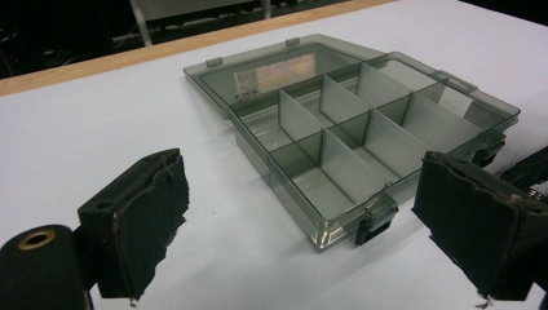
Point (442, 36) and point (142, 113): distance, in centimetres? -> About 43.1 cm.
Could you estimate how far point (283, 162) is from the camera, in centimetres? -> About 20.7 cm.
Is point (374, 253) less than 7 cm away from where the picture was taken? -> No.
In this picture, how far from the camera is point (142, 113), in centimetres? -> About 29.5 cm.
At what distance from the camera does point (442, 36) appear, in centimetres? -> About 41.8 cm.
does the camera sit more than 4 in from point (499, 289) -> No.
